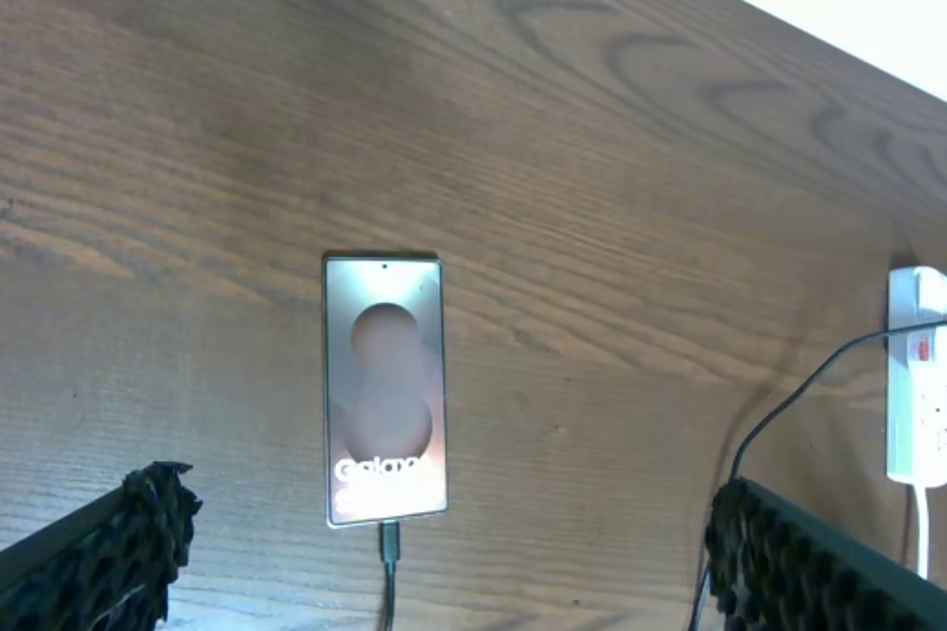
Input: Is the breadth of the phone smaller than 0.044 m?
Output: nope
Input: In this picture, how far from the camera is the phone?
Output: Around 0.375 m.
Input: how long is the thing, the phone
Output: 0.165 m, roughly.
